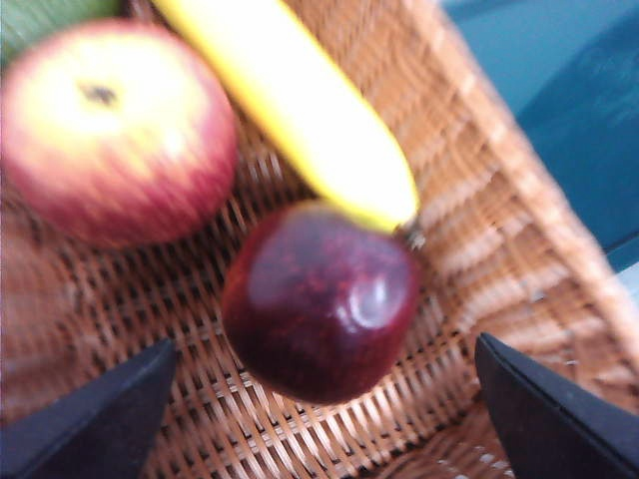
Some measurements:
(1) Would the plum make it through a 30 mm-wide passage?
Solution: No.
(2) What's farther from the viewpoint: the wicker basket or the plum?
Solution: The wicker basket.
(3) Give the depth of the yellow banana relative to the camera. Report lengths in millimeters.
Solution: 161 mm.
